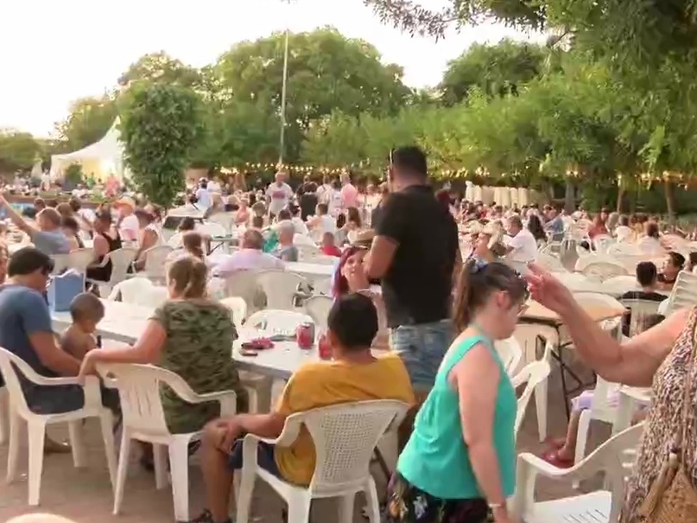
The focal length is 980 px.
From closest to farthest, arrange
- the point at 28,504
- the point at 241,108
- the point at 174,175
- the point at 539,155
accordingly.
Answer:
the point at 28,504, the point at 174,175, the point at 539,155, the point at 241,108

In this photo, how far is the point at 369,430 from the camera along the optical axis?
3.89m

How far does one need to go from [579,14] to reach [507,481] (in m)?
2.39

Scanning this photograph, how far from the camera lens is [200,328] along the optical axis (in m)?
4.63

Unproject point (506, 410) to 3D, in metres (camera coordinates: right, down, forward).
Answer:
(0.50, 0.47, 3.06)

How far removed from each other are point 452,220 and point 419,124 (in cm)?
3099

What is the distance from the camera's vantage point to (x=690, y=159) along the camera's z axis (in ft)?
21.6

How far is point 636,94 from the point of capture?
5.60m

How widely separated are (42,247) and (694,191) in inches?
942

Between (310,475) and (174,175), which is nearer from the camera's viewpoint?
(310,475)

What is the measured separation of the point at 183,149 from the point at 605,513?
1646 centimetres

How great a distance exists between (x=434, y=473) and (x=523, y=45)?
20.2 ft

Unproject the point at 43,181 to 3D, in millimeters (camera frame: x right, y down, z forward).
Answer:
(-11863, -3092, 38351)

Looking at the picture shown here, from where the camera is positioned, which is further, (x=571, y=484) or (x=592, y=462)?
(x=571, y=484)

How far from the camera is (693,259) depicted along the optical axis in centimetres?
889

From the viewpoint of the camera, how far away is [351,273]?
532 cm

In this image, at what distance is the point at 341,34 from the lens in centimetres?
5045

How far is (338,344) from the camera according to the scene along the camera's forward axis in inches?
152

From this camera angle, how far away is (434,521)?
3.10 m

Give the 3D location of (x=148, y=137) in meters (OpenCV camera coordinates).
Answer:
(-3.83, -2.39, 18.90)

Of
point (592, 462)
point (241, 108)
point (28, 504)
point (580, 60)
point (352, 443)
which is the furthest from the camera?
point (241, 108)

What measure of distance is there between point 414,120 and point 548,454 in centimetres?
3168

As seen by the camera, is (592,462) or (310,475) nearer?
(592,462)
